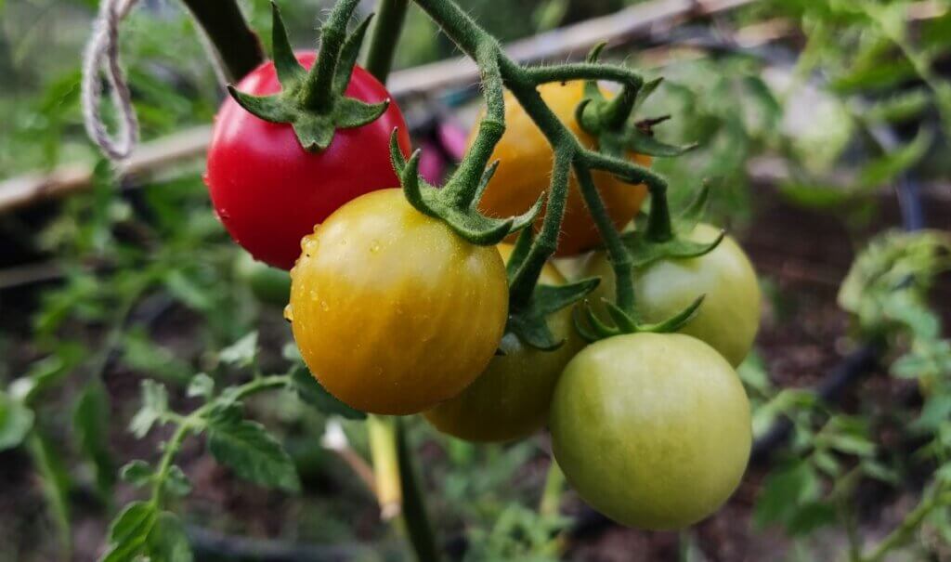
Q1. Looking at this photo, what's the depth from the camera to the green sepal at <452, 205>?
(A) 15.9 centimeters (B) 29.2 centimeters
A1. A

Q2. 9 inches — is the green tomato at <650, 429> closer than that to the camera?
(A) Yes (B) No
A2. A

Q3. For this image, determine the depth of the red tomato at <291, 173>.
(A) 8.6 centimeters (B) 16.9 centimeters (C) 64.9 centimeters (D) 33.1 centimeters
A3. B

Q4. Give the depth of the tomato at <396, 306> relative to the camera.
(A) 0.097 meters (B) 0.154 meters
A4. B

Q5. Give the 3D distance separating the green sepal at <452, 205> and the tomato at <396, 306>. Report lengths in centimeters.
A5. 1.8 centimeters

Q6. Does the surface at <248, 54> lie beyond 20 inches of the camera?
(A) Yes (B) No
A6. B

